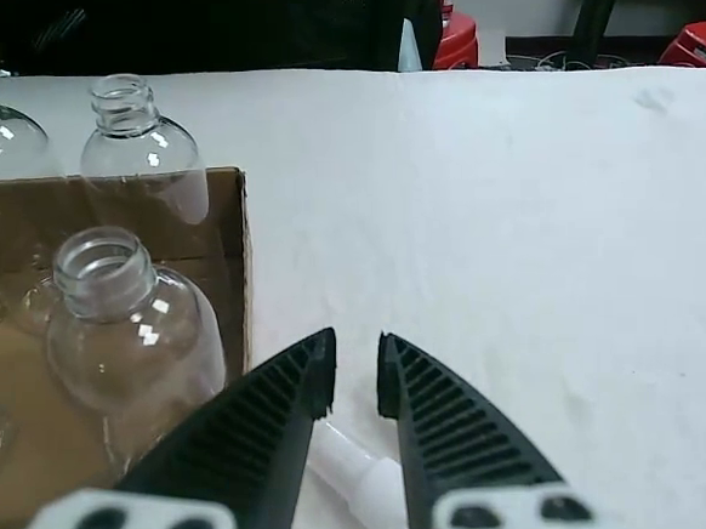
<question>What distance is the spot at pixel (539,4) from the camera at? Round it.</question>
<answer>204 cm</answer>
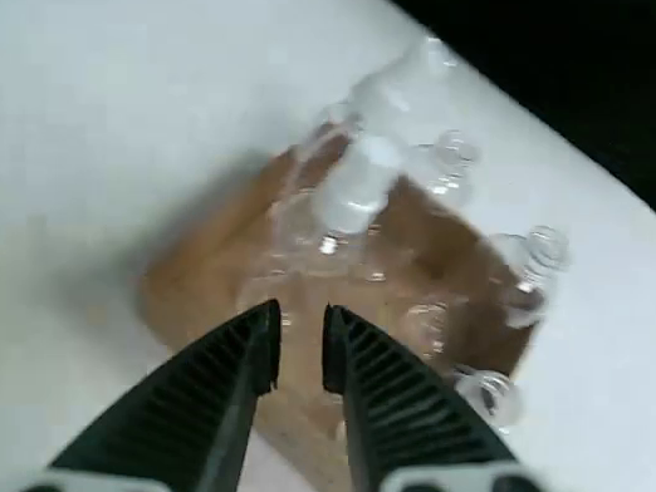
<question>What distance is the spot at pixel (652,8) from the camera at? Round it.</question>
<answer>51 cm</answer>
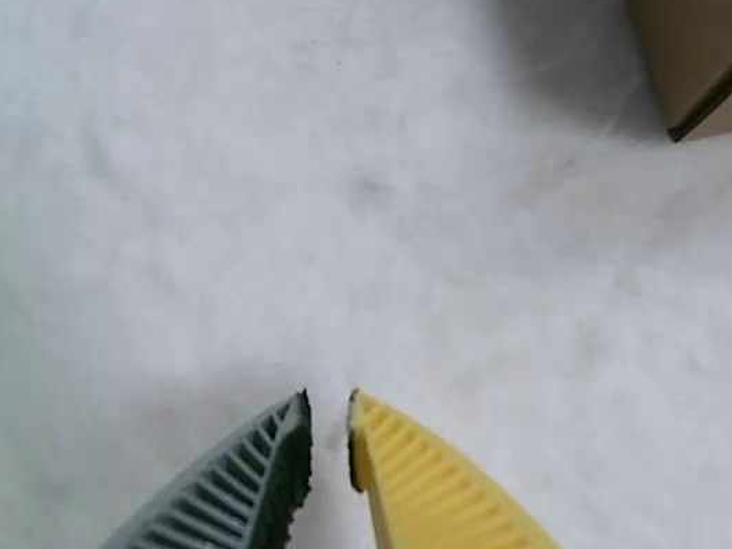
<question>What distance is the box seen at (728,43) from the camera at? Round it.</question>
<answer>12 cm</answer>
